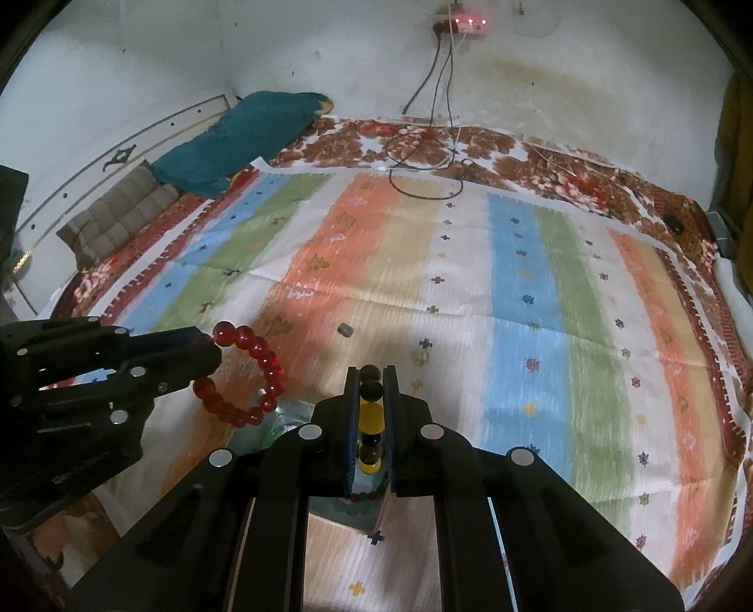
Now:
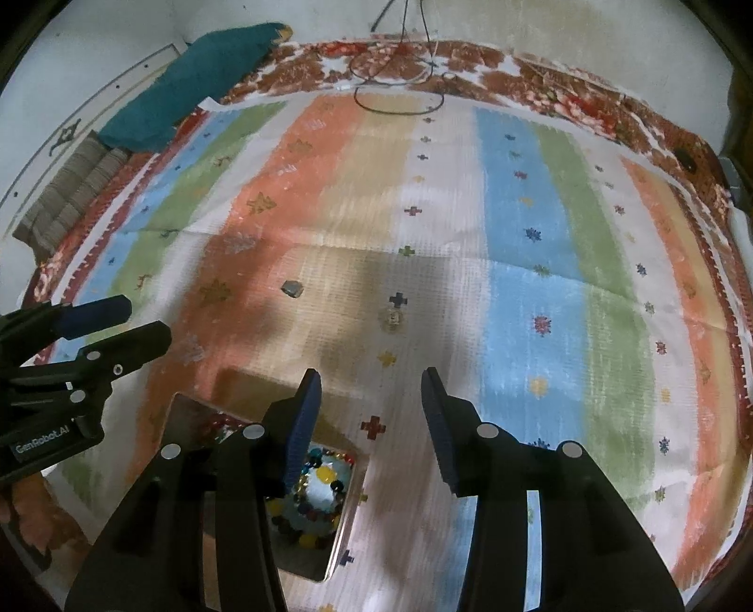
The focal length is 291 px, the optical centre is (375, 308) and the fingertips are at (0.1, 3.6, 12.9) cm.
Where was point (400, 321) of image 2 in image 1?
[427, 358]
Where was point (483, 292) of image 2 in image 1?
[488, 341]
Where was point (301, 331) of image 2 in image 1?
[351, 362]
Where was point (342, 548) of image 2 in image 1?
[375, 529]
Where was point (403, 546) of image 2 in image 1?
[425, 528]
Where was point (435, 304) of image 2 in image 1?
[452, 348]
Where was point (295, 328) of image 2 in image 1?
[346, 360]
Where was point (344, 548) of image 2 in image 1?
[376, 528]
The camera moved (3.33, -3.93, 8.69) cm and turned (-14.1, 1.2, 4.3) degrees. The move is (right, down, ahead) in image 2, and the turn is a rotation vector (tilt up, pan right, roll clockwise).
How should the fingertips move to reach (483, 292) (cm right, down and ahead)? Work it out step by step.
Match in image 1: (488, 341)
Lens distortion: too large to triangulate
Depth by eye: about 25.8 cm
Right of the camera: about 10.0 cm
Down from the camera: about -1.5 cm
From the fingertips = (right, down, depth) - fingertips = (10.0, -1.5, 25.8) - (0.1, 3.6, 12.9) = (9.9, -5.1, 12.9) cm
If I closed now, would that point be between the fingertips? no
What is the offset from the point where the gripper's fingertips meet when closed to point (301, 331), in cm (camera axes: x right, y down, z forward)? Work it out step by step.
Match in image 1: (351, 362)
Lens distortion: small
Without the rotation = (351, 362) rotated by (14.1, -1.2, -4.3) degrees = (347, 292)
Parallax in x = 347 - 301 = 46 px
Pixels from centre = 347 - 375 = -28 px
Depth = (focal length * move right - pixels from centre * move ahead) / parallax = (291 * 3.33 - (-28) * 8.69) / 46 = (969.03 - (-243.32)) / 46 = 1212.35 / 46 = 26.4 cm
Right of the camera: about -6.9 cm
Down from the camera: about 2.1 cm
From the fingertips = (right, down, depth) - fingertips = (-6.9, 2.1, 26.4) - (0.1, 3.6, 12.9) = (-7.0, -1.5, 13.5) cm
If I closed now, would that point be between the fingertips? no
